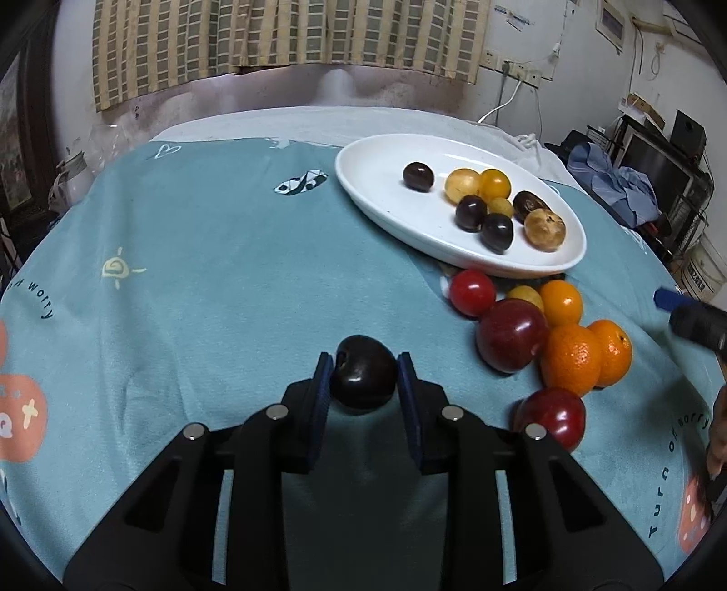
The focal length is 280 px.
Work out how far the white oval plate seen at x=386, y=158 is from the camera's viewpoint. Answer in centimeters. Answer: ~28.8 cm
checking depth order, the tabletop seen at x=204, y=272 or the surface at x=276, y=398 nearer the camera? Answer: The surface at x=276, y=398
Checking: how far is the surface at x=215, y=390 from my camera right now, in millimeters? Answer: ~117 mm
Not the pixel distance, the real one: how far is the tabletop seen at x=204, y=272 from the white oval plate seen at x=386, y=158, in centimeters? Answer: ~22.4 cm
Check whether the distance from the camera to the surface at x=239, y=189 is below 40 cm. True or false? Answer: True
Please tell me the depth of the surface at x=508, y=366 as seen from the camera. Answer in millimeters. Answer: ~127 mm
